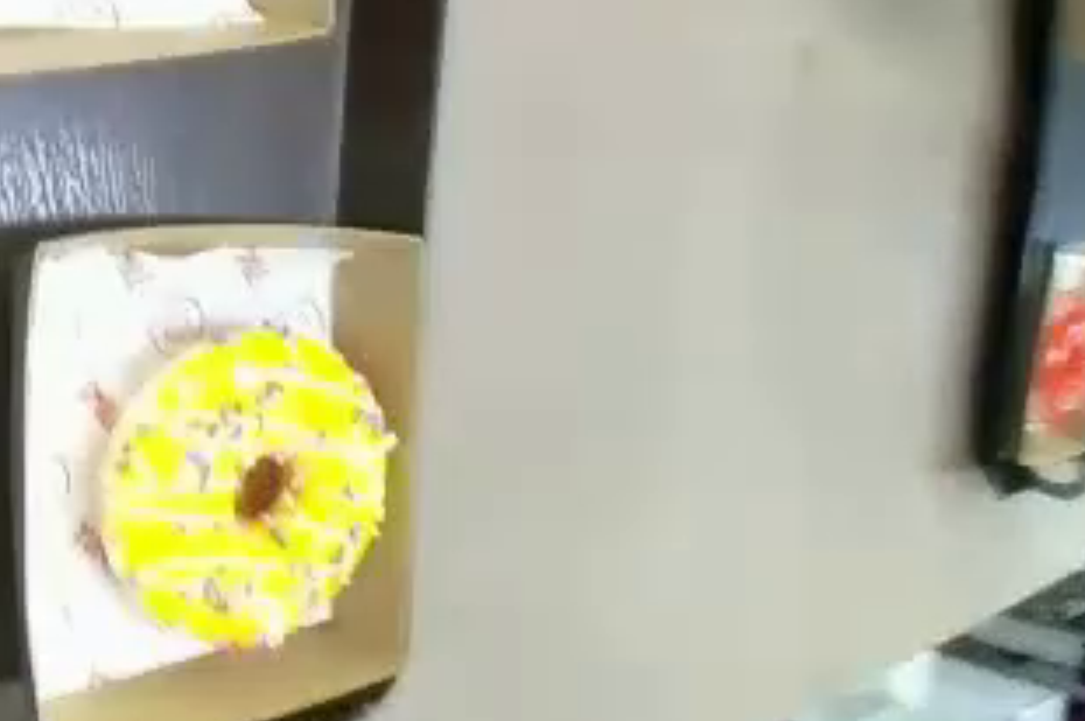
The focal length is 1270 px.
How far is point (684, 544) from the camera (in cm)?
59.4
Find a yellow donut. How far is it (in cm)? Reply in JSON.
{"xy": [250, 456], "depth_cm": 35.4}
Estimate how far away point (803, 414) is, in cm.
64.8
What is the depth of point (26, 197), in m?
0.315
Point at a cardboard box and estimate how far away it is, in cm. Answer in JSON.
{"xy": [218, 694], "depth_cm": 37.4}
